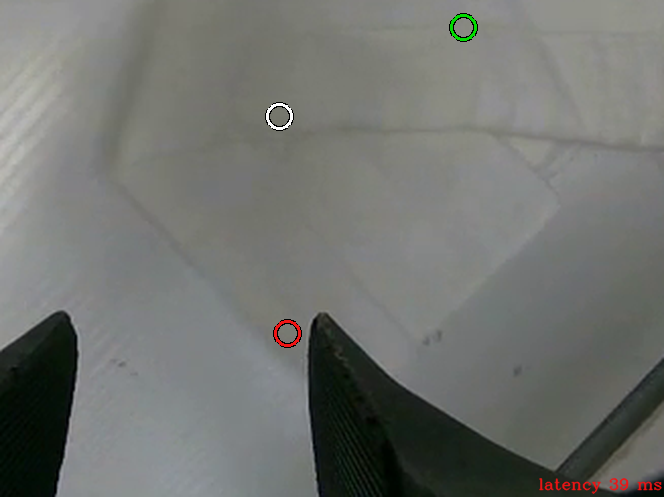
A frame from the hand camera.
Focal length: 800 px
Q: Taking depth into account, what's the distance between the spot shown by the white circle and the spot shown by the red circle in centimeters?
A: 8
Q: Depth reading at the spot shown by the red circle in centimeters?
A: 30
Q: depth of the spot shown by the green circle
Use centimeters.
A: 30
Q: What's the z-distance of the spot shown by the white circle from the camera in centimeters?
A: 28
